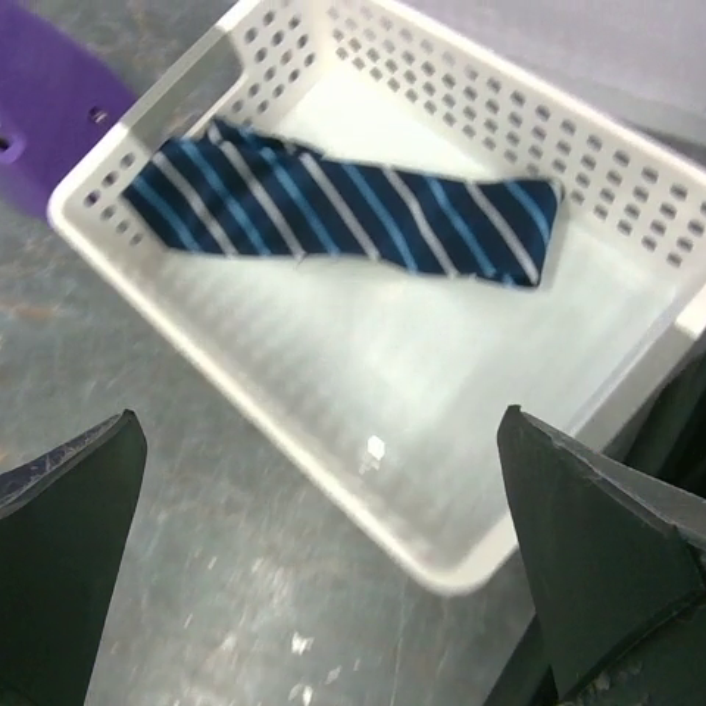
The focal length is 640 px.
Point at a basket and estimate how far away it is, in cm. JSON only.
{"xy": [374, 361], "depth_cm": 36.3}
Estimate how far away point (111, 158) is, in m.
0.350
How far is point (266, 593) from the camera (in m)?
0.340
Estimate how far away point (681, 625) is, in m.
0.075
